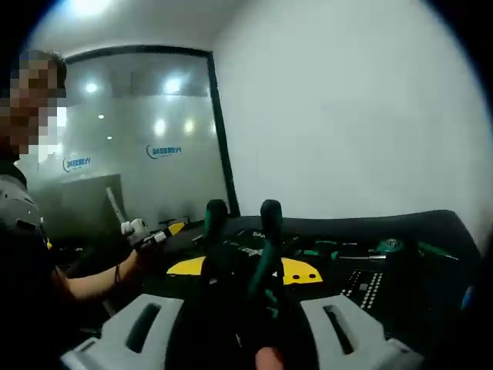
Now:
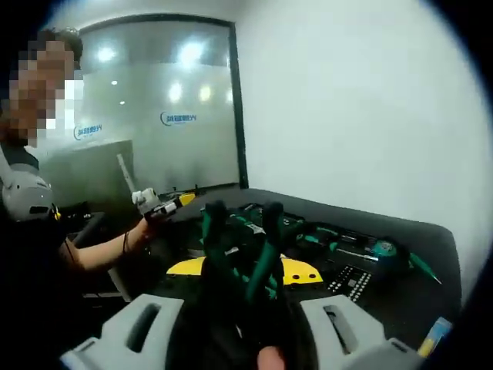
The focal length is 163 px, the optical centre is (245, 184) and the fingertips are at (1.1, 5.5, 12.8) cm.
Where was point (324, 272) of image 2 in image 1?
[330, 282]
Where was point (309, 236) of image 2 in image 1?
[307, 250]
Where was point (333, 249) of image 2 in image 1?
[336, 257]
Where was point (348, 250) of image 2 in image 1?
[351, 256]
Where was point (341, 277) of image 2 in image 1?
[350, 282]
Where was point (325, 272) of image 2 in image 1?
[332, 280]
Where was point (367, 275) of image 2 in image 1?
[379, 275]
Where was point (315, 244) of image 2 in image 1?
[315, 257]
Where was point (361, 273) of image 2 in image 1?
[371, 274]
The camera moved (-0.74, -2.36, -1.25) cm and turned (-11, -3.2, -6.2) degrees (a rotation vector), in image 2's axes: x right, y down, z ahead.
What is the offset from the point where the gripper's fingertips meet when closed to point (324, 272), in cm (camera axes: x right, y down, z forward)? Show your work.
Match in image 1: (330, 282)
Lens distortion: too large to triangulate
Estimated depth ~ 21.8 cm
Right of the camera ~ 13.2 cm
Down from the camera ~ 14.7 cm
From the fingertips = (right, down, depth) - fingertips = (13.2, 14.7, 21.8) - (1.1, 5.5, 12.8) = (12.1, 9.2, 9.0) cm
If I closed now, would that point be between the fingertips? no
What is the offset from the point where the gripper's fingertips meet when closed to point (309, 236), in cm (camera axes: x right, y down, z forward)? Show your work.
Match in image 1: (307, 250)
Lens distortion: too large to triangulate
Estimated depth ~ 34.9 cm
Right of the camera ~ 15.1 cm
Down from the camera ~ 12.3 cm
From the fingertips = (right, down, depth) - fingertips = (15.1, 12.3, 34.9) - (1.1, 5.5, 12.8) = (14.0, 6.8, 22.1) cm
If I closed now, would that point be between the fingertips? no
